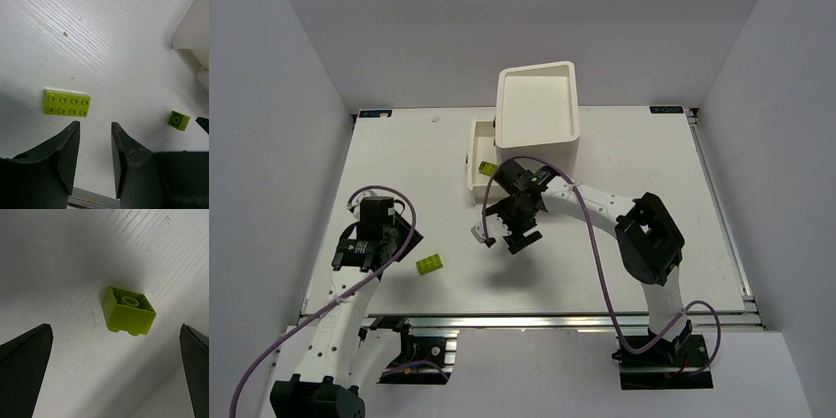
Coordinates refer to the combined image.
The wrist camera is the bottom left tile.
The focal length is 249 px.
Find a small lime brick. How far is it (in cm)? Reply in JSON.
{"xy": [128, 311], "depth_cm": 17.2}
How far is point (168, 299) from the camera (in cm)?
21.1
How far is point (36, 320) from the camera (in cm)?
19.4
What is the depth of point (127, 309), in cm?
17.1
